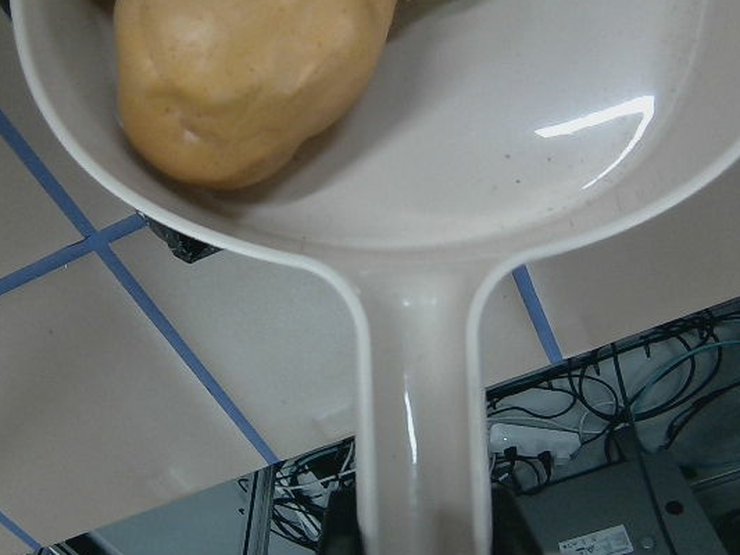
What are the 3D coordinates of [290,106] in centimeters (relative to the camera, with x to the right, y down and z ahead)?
(-2.3, -4.9, 18.6)

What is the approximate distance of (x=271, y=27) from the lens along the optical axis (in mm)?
180

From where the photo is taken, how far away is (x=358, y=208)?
7.89 inches

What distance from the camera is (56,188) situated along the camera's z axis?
39.2 cm

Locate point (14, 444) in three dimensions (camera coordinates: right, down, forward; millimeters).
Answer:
(-281, 132, 506)

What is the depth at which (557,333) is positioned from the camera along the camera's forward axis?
466mm

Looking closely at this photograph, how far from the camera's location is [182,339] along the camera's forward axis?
45.6 cm

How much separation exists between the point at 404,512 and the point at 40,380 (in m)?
0.42

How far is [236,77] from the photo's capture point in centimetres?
17.8

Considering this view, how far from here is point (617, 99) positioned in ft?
0.65

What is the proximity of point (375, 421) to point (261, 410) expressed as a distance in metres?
0.37

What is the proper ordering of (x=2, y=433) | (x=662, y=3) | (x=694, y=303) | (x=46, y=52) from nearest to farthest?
(x=46, y=52) → (x=662, y=3) → (x=694, y=303) → (x=2, y=433)

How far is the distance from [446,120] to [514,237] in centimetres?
5.1

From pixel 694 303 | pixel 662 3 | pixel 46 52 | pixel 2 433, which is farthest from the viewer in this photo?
pixel 2 433

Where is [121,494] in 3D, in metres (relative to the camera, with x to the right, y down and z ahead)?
(-0.210, 0.184, 0.541)

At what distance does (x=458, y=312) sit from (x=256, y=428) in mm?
388

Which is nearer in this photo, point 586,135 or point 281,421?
point 586,135

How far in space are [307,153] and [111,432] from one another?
383 millimetres

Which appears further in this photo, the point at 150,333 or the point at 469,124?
the point at 150,333

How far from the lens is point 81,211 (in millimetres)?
401

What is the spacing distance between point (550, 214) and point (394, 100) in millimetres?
62

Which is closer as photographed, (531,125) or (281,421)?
(531,125)

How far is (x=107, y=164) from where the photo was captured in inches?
6.63
